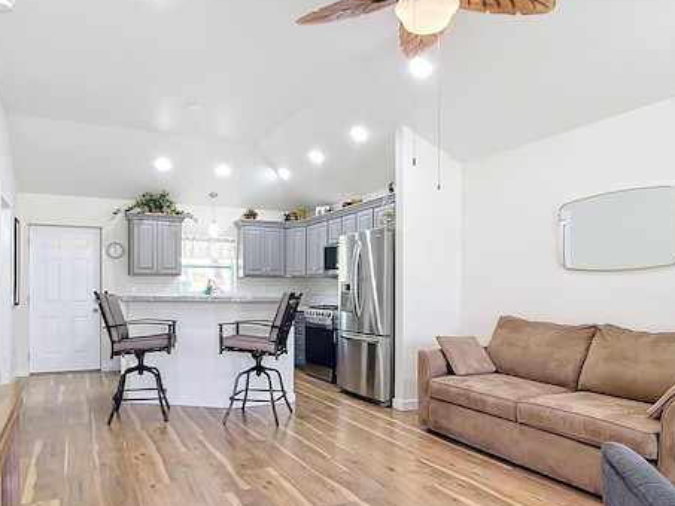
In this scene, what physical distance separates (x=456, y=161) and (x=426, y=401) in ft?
8.27

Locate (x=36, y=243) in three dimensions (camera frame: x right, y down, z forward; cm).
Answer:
(-416, -13, 655)

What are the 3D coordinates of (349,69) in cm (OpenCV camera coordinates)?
(10, -167, 461)

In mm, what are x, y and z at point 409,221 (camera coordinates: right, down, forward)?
(696, -304, 4882)

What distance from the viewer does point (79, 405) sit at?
15.1 feet

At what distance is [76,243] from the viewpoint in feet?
22.2

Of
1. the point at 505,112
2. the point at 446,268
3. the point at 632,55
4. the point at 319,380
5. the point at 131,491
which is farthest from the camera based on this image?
the point at 319,380

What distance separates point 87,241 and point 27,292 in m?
1.03

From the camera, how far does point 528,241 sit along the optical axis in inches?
177

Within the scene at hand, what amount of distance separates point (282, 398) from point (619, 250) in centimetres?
322

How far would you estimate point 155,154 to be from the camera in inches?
255

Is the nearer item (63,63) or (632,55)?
(632,55)

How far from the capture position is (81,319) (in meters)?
6.65

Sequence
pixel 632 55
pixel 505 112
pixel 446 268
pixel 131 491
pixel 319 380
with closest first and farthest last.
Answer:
1. pixel 131 491
2. pixel 632 55
3. pixel 505 112
4. pixel 446 268
5. pixel 319 380

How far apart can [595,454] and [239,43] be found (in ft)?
12.6

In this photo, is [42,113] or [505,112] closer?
[505,112]

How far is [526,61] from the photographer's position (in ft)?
12.2

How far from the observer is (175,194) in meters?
7.30

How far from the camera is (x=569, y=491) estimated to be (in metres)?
2.85

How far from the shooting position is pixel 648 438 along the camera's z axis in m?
2.53

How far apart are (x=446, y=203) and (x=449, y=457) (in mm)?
2636

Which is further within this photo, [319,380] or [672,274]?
[319,380]

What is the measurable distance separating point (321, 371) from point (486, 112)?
12.2ft
